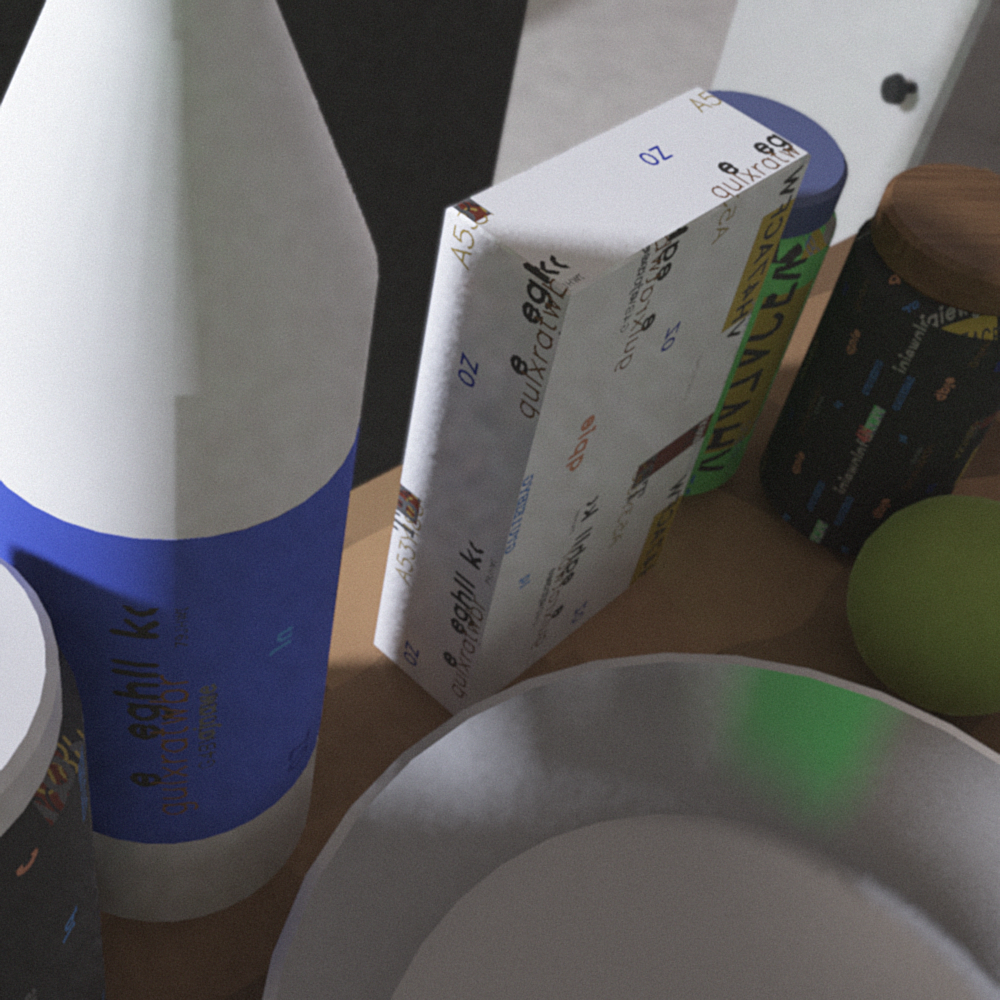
### Judge whether the point at [710, 937] lies more than 0.17 m away from the camera.
Yes.

### Figure out whether the box seen at [573, 383] or the jar seen at [895, 363] is nearer the camera.
box

### Of the point at [534, 753] and the point at [355, 393], which has the smaller depth?
point at [355, 393]

### how far is the jar seen at [895, 363] from the box seen at [573, 383] in real life
In m, please. Leave out the unit.
0.143

### What's the range from the camera to the point at [814, 810], in m? Leave out the unit.
0.405

